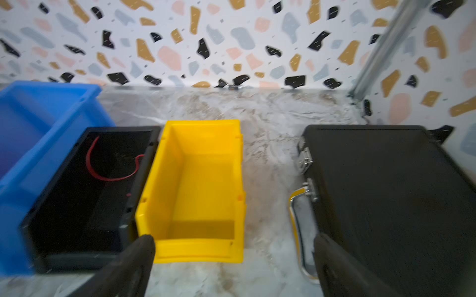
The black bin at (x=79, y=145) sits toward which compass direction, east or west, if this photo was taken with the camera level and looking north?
west
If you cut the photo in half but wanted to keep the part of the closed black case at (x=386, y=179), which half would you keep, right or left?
right
